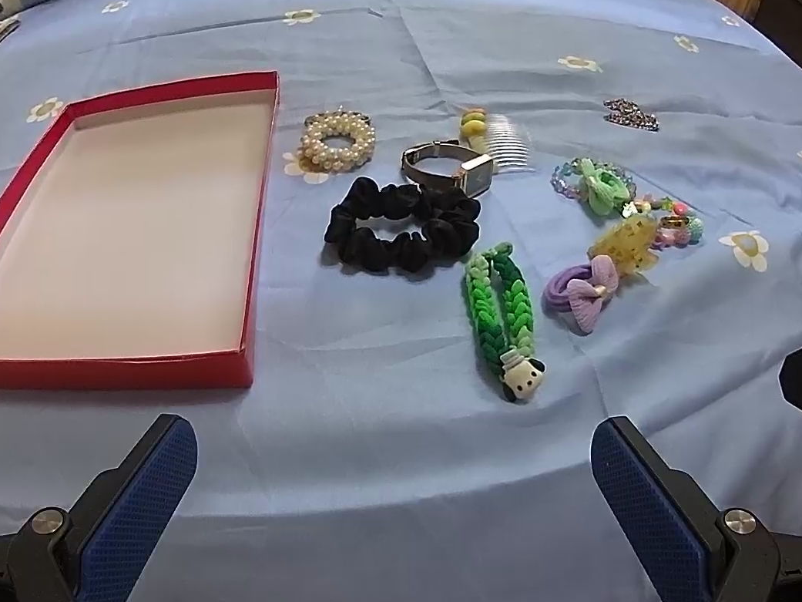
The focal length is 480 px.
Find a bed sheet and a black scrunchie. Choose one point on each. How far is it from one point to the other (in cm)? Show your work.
Bed sheet: at (379, 533), depth ≈ 17.5 cm
Black scrunchie: at (447, 234), depth ≈ 26.7 cm
Offset in the image plane ≈ 13.4 cm
Depth offset = 26.7 - 17.5 = 9.2 cm
Distance = √(offset in the image plane² + depth offset²) = √(13.4² + 9.2²) = 16.3 cm
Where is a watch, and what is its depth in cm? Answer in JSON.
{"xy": [474, 175], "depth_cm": 31.1}
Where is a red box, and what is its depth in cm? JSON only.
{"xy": [109, 269], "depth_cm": 25.8}
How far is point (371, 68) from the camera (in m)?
0.427
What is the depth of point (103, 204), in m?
0.297
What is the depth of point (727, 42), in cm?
64.1
